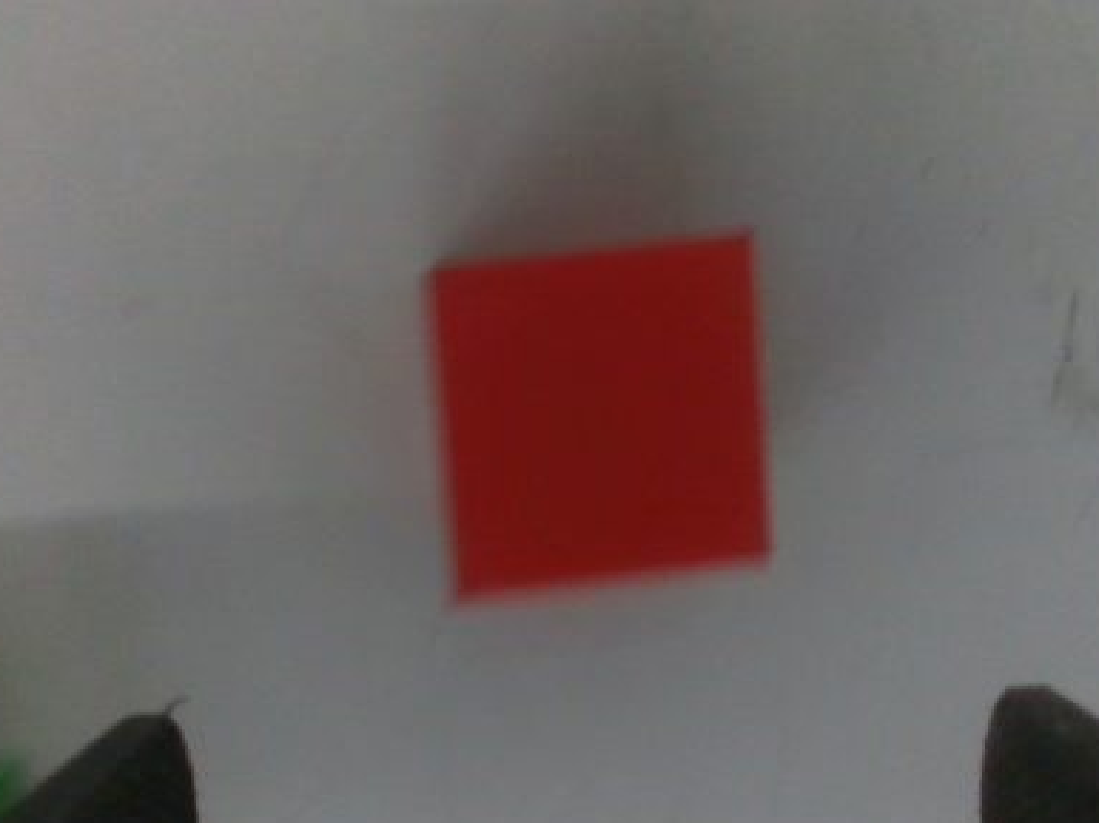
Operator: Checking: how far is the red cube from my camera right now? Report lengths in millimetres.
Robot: It's about 205 mm away.
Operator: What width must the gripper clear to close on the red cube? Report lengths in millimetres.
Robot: roughly 54 mm
